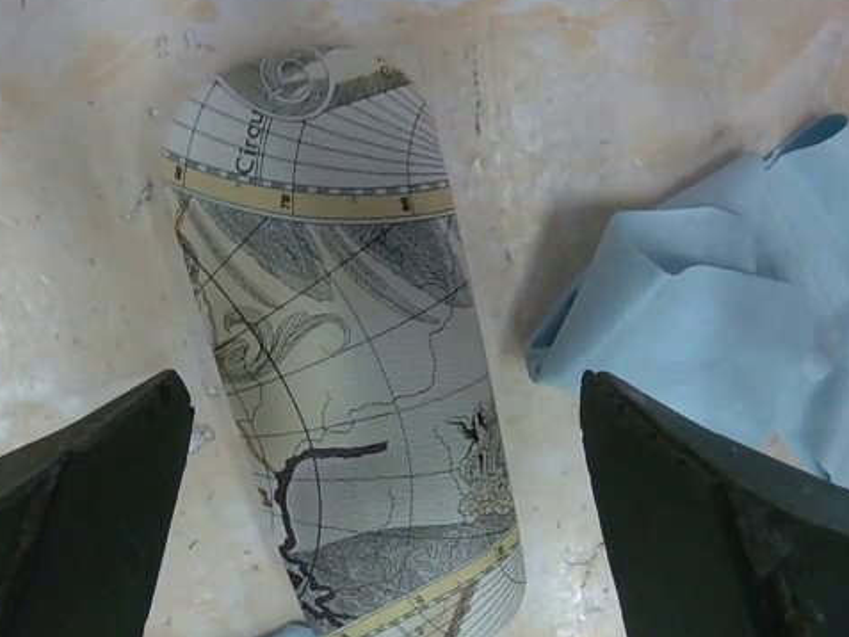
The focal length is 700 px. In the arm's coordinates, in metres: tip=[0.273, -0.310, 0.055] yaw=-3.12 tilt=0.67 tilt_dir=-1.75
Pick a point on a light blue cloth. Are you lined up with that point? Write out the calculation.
Light blue cloth: pixel (769, 301)
Where the gripper would land if it went straight down: (384, 389)
Gap right in the picture ~ 0.107 m
Gap up in the picture ~ 0.011 m
Picture right, in the arm's axes = (cos(yaw), sin(yaw)) = (cos(-3.12), sin(-3.12)) = (-1.000, -0.022)
Picture up, in the arm's axes = (-sin(yaw), cos(yaw)) = (0.022, -1.000)
Move = gap right * picture right + gap up * picture up = 0.107 * (-1.000, -0.022) + 0.011 * (0.022, -1.000) = (-0.107, -0.013) m
New position = tip + move = (0.273, -0.310) + (-0.107, -0.013) = (0.166, -0.323) m
Length of the move = sqrt((-0.107)**2 + (-0.013)**2) = 0.108 m
Lined up (within 0.02 m)? 0.108 >= 0.02, so no
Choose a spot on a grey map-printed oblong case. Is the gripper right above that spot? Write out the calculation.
Grey map-printed oblong case: pixel (319, 228)
Where the gripper would land if it went straight down: (384, 389)
Gap right in the picture ~ -0.013 m
Gap up in the picture ~ 0.035 m
Picture right, in the arm's axes = (cos(yaw), sin(yaw)) = (cos(-3.12), sin(-3.12)) = (-1.000, -0.022)
Picture up, in the arm's axes = (-sin(yaw), cos(yaw)) = (0.022, -1.000)
Move = gap right * picture right + gap up * picture up = -0.013 * (-1.000, -0.022) + 0.035 * (0.022, -1.000) = (0.014, -0.035) m
New position = tip + move = (0.273, -0.310) + (0.014, -0.035) = (0.287, -0.345) m
Length of the move = sqrt(0.014**2 + (-0.035)**2) = 0.038 m
Lined up (within 0.02 m)? 0.038 >= 0.02, so no
